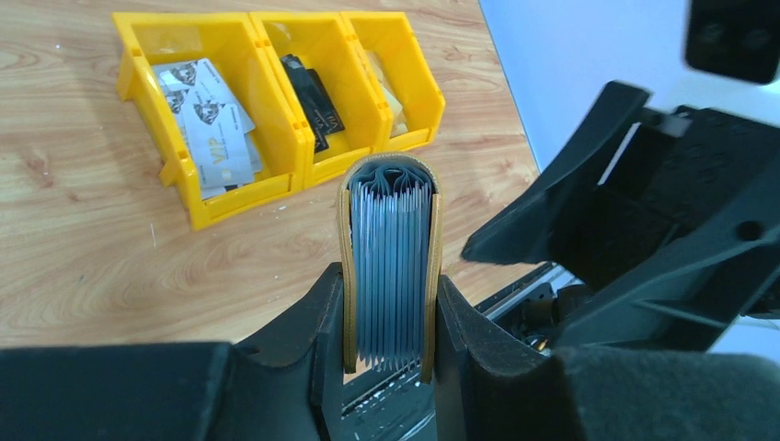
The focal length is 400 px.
The breadth of the card holder is about 1.1 inches.
Along its longest axis, the card holder measures 2.5 inches.
